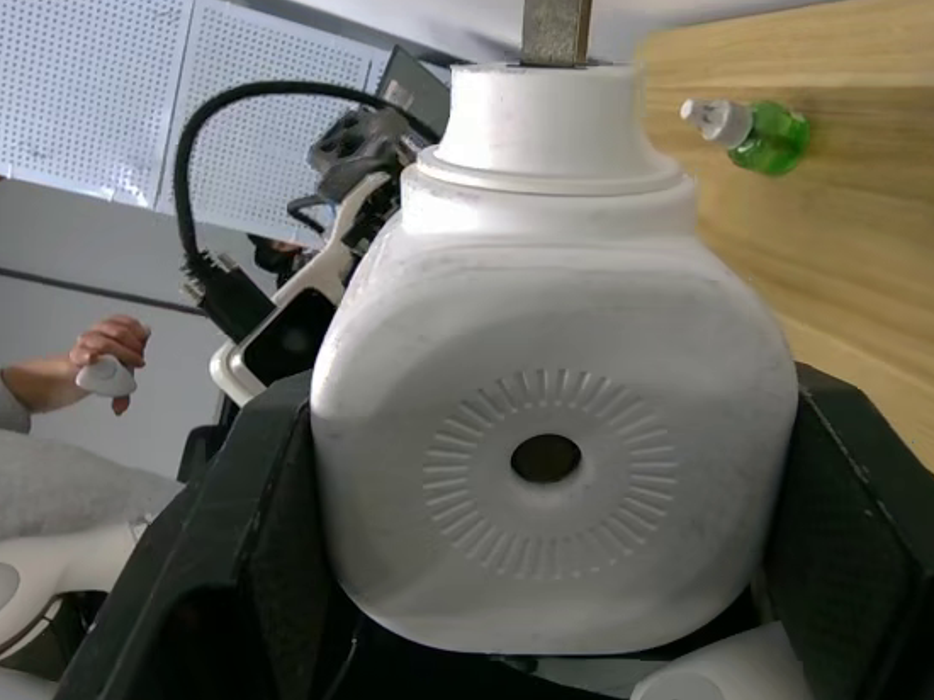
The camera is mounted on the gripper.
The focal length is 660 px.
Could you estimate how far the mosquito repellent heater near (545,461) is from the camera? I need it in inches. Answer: 3.1 in
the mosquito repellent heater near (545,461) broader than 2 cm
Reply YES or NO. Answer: YES
